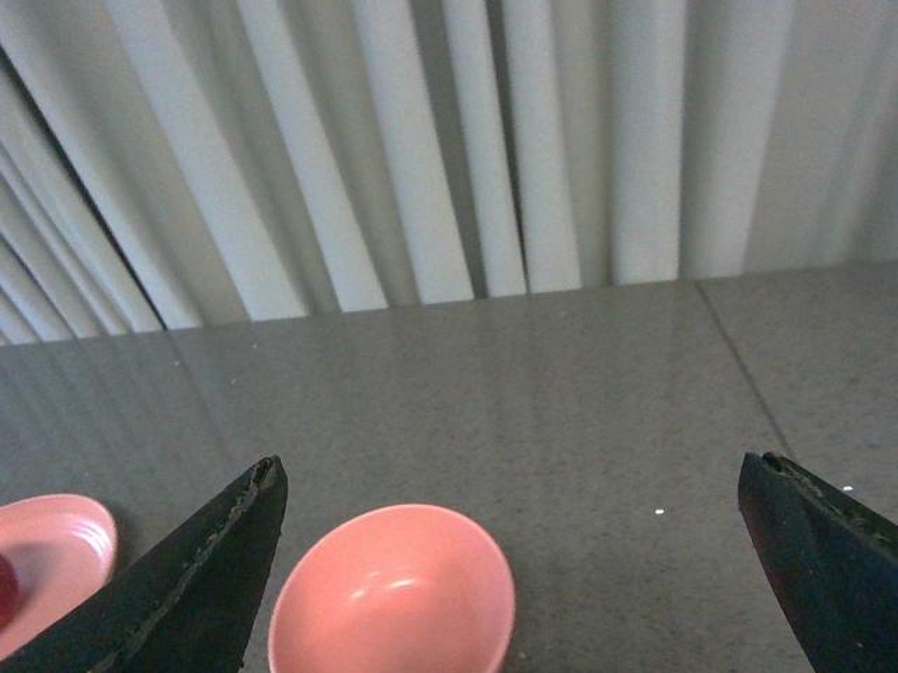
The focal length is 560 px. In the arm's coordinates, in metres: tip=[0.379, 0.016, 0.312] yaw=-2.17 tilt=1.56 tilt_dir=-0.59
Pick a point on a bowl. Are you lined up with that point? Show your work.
Bowl: at (393, 590)
Going straight down, the gripper lands: below the image
Gap right in the image ≈ -0.091 m
Gap up in the image ≈ 0.157 m
Image right, in the arm's axes = (cos(yaw), sin(yaw)) = (cos(-2.17), sin(-2.17)) = (-0.564, -0.826)
Image up, in the arm's axes = (-sin(yaw), cos(yaw)) = (0.826, -0.564)
Move = gap right * image right + gap up * image up = -0.091 * (-0.564, -0.826) + 0.157 * (0.826, -0.564) = (0.181, -0.013) m
New position = tip + move = (0.379, 0.016) + (0.181, -0.013) = (0.560, 0.003) m
Distance to move = sqrt(0.181^2 + (-0.013)^2) = 0.181 m
Lined up (within 0.02 m)? 0.181 >= 0.02, so no
